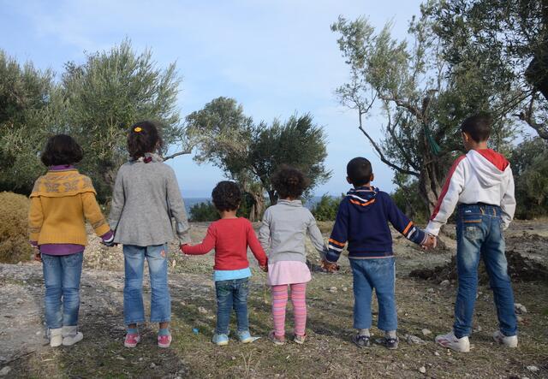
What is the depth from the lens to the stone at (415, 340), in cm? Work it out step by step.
Edges: (405, 338), (424, 340)
Actual size parallel to the image plane ~ 18.1 cm
Size in the image = sqrt((424 - 405)**2 + (340 - 338)**2) = 19 px
Focal length ~ 470 px
Depth = focal length * actual size / size in the image = 470 * 18.1 / 19 = 447.7 cm
